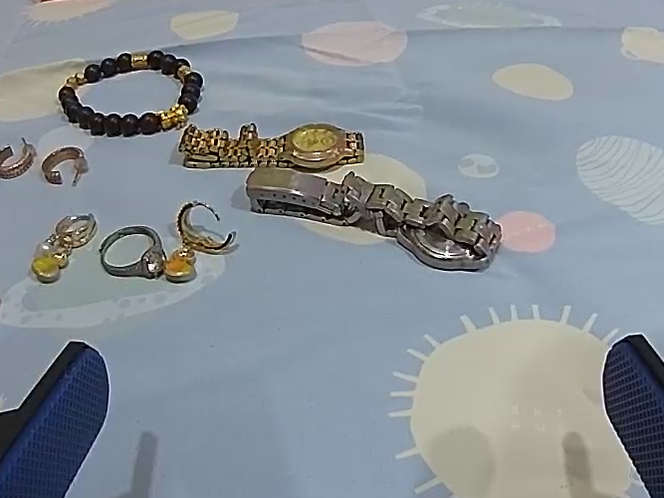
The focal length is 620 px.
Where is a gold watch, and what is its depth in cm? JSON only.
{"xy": [312, 148], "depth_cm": 21.8}
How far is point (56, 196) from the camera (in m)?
0.206
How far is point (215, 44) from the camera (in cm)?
27.8
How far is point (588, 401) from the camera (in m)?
0.146
